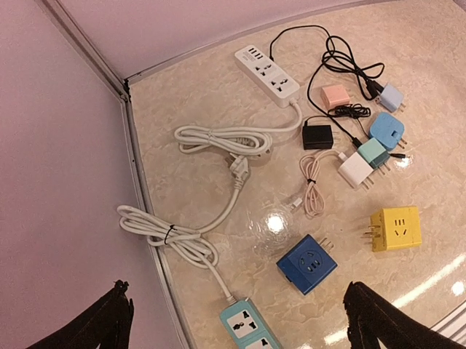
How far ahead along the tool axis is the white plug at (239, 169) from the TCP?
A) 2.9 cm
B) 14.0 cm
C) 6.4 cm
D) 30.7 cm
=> D) 30.7 cm
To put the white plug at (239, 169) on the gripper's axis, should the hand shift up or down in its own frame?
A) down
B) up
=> A) down
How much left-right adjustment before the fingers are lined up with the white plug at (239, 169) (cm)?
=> Right: 0.9 cm
